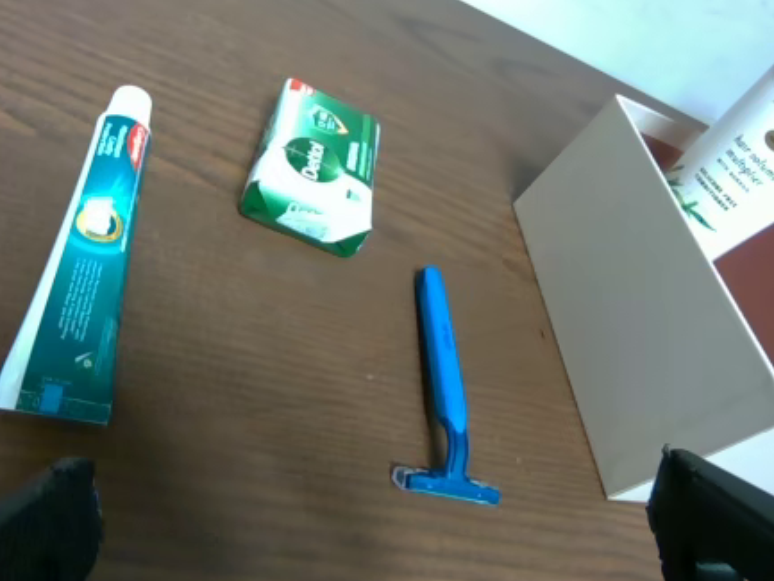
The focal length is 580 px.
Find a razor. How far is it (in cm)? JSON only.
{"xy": [444, 483], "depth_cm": 21.7}
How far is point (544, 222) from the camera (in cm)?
34.6
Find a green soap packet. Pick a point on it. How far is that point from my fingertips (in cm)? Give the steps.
Where the fingertips would meet: at (358, 485), depth ≈ 9.5 cm
Green soap packet: at (310, 188), depth ≈ 25.5 cm
Ahead = object depth - fingertip depth = 25.5 - 9.5 = 16.0 cm
Right of the fingertips ≈ -2.3 cm
Down from the fingertips ≈ -7.4 cm
Straight-line distance = √(ahead² + right² + down²) = √(16.0² + (-2.3)² + (-7.4)²) = 17.8 cm
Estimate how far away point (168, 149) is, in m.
0.269
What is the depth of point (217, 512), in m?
0.185
